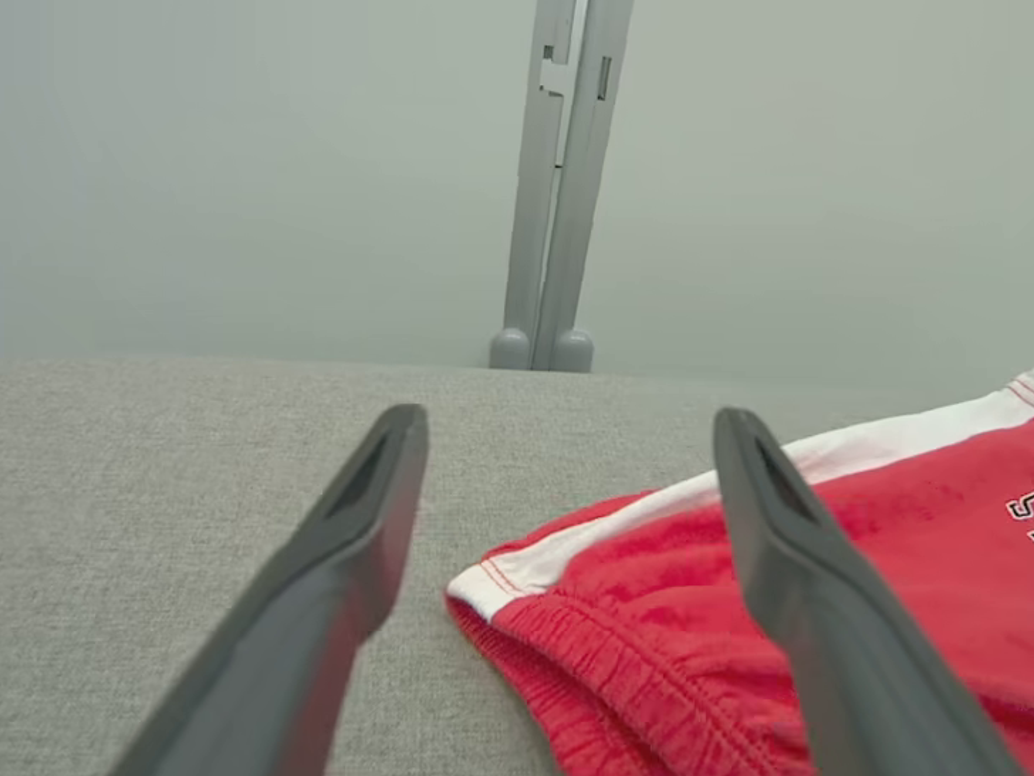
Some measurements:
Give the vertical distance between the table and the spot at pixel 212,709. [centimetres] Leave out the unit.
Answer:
12.4
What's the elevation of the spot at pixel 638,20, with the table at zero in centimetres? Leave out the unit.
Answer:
17.0
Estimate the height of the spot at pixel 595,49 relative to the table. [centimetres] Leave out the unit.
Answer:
14.4
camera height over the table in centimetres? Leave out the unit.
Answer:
18.3
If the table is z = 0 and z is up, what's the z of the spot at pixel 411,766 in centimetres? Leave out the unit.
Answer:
0.0
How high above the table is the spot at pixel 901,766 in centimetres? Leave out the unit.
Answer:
12.7
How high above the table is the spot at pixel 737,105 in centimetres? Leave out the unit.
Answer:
11.3
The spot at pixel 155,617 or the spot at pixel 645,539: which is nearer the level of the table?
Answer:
spot at pixel 155,617
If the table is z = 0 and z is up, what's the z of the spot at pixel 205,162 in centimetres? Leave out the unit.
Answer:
2.4
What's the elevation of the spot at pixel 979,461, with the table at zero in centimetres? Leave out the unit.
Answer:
3.4
